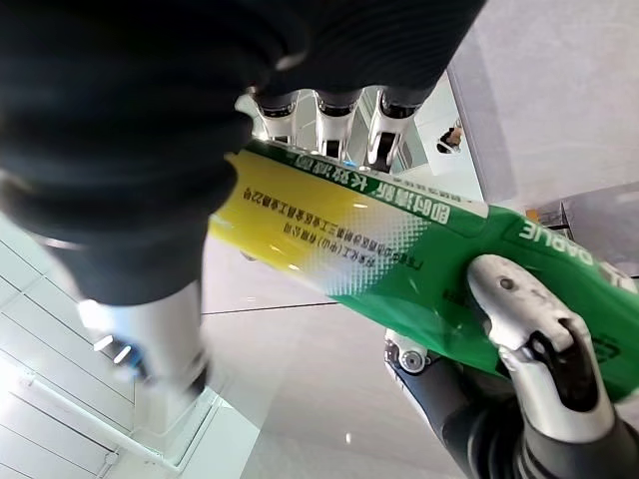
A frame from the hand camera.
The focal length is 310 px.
* **depth diff point (x=278, y=346) - point (x=602, y=440):** 41.2 in.
* **Distance (point (x=451, y=14), point (x=268, y=227)):** 3.1 in.
* **estimated 3D distance, point (x=193, y=257) to point (x=502, y=148):** 21.2 in.
* **more remote of point (x=502, y=148) and point (x=451, y=14):** Point (x=502, y=148).
* **camera proximity point (x=268, y=227) vs point (x=526, y=55):** Point (x=268, y=227).
